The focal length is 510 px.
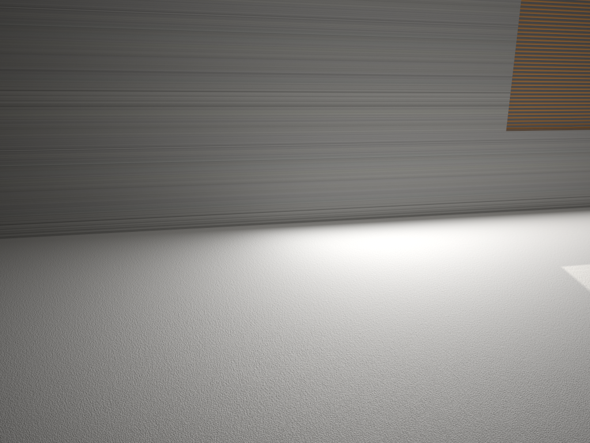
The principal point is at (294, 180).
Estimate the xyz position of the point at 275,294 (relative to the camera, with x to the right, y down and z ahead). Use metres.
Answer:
(-0.10, 0.59, 2.64)

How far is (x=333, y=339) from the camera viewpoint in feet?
7.30

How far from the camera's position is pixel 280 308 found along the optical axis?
249cm

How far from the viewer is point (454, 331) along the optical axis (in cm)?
231

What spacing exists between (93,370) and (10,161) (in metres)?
1.86

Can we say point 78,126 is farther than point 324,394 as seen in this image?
Yes

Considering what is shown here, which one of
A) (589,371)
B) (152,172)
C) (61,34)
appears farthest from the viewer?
(152,172)

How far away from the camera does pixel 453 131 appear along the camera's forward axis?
12.8 ft

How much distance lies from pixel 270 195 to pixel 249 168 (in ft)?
0.84

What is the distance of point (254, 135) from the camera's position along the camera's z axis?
140 inches

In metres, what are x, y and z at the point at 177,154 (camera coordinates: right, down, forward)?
(-0.80, -0.18, 3.48)

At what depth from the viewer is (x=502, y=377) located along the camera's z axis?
1979 mm

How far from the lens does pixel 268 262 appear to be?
120 inches

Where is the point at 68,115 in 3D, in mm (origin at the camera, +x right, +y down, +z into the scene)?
(-1456, -421, 3270)

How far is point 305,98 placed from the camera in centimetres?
359

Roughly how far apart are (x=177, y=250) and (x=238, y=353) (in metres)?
1.25

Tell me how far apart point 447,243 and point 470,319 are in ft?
3.46

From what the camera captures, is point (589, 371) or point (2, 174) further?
point (2, 174)

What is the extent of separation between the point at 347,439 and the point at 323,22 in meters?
2.67

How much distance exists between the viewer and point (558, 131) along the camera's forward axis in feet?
13.5

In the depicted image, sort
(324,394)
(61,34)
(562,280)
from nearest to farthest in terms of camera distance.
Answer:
(324,394) < (562,280) < (61,34)

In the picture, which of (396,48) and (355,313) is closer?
(355,313)

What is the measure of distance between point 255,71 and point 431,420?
2.44 meters
